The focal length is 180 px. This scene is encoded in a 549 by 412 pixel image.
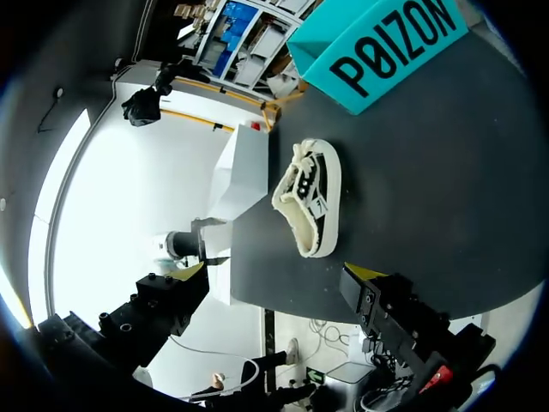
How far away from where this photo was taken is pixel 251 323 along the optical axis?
1560 millimetres

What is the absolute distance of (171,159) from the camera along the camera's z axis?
168.8cm

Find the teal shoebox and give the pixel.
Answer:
(387, 39)

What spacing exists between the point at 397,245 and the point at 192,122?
7.800 feet

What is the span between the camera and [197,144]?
74.61 inches

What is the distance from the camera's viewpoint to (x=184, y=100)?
1.85 meters

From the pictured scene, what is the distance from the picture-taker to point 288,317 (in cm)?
147.3

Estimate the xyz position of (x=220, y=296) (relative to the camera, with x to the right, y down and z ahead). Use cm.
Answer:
(-48.3, 81.1, 139.1)

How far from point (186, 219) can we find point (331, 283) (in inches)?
62.81

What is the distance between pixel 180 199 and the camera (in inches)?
63.69

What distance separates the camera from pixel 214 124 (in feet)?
4.97

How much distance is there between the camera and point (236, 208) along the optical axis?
75.6cm

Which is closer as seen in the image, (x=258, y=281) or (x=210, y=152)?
(x=258, y=281)

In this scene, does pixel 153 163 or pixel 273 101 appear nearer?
pixel 153 163

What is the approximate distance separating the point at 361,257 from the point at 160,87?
231.4 centimetres

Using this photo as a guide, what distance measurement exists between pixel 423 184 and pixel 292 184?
25.1 centimetres

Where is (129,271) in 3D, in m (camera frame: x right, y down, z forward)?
(-1.288, 0.597, 1.126)

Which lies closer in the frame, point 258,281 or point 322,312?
point 322,312

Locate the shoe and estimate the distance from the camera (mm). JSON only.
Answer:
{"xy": [310, 196], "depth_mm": 329}
